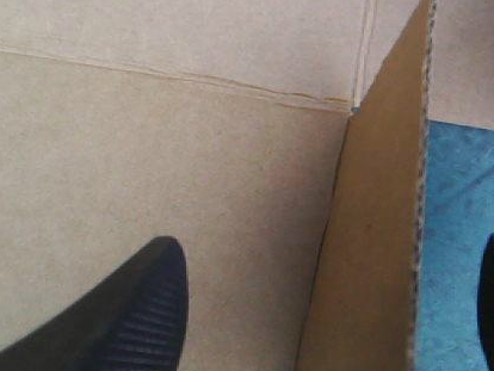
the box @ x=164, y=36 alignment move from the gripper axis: 6 cm left and 3 cm up
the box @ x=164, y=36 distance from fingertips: 12 cm
